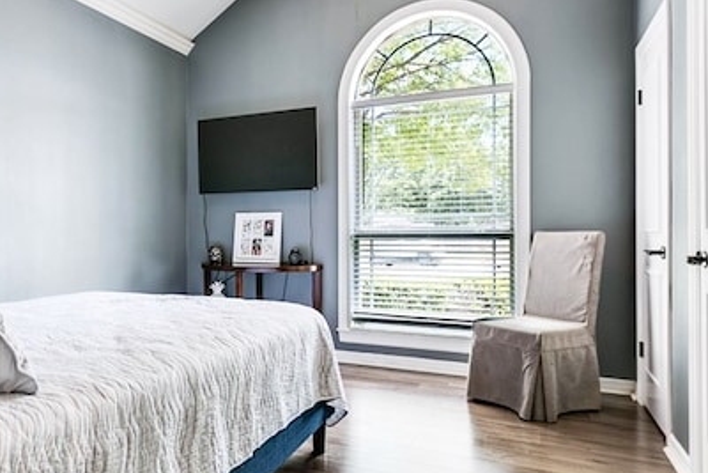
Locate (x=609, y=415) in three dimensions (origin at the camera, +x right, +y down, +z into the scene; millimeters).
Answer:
(1415, 1013, 3310)

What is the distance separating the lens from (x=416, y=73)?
4.25 m

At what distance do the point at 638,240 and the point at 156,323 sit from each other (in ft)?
9.91

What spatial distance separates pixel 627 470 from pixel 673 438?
0.33 meters

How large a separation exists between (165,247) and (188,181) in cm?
68

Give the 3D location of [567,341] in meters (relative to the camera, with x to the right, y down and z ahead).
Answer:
(1.17, 0.59, 3.26)

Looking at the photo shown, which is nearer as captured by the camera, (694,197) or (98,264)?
(694,197)

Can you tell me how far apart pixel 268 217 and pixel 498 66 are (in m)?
2.10

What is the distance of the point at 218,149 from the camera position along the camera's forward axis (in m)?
4.57

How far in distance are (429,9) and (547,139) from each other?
1298 mm

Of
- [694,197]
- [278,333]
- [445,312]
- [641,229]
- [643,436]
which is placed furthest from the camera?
[445,312]

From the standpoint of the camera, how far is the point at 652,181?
129 inches

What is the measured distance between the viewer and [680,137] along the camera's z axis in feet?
8.88

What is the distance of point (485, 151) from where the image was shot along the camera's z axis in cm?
408

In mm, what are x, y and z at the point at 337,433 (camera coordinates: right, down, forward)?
(-104, 1028, 2821)

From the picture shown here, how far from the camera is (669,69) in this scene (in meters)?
2.82

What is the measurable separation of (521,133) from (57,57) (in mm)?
3229

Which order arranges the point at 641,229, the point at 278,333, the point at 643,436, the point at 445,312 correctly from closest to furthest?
1. the point at 278,333
2. the point at 643,436
3. the point at 641,229
4. the point at 445,312

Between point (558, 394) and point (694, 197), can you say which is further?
point (558, 394)

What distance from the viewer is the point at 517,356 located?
3.22 meters

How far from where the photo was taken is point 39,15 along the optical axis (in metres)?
3.18

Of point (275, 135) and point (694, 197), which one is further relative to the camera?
point (275, 135)

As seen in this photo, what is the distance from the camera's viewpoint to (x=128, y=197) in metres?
4.01
